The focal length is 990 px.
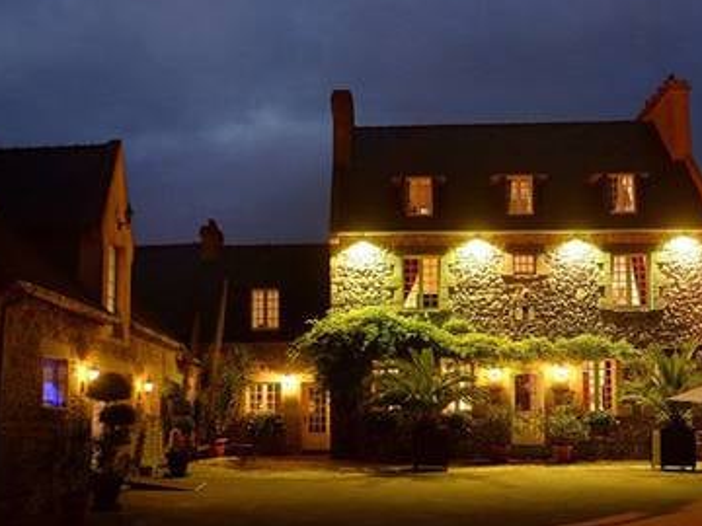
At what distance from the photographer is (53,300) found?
14.2 metres

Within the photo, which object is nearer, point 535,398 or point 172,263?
point 535,398

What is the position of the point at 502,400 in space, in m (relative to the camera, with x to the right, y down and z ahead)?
(4.30, 3.93, 28.54)

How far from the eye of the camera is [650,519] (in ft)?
47.7

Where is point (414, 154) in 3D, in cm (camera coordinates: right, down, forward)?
(200, -344, 3187)

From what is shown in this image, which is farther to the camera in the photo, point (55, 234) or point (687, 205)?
point (687, 205)

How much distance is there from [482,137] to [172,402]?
13.9 metres

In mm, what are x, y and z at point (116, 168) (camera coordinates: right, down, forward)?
(-4451, -1794, 18590)

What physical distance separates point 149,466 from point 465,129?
1629 cm

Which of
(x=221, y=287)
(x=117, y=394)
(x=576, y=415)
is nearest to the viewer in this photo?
(x=117, y=394)

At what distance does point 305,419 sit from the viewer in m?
31.4

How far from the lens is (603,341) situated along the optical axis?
93.0 ft

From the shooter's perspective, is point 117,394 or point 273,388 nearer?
point 117,394

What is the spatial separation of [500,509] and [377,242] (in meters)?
14.2

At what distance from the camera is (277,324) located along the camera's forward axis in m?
32.3

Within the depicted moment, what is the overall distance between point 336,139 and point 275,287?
5446 millimetres

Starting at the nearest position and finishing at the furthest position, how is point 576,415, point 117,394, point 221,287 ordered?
point 117,394 → point 576,415 → point 221,287

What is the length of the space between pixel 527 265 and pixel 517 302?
1161 mm

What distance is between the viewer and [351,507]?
16162mm

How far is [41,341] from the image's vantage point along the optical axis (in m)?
14.2

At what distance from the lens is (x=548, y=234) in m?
29.3

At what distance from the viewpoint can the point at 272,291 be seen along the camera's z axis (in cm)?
3301

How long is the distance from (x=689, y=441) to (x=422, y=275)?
903 centimetres
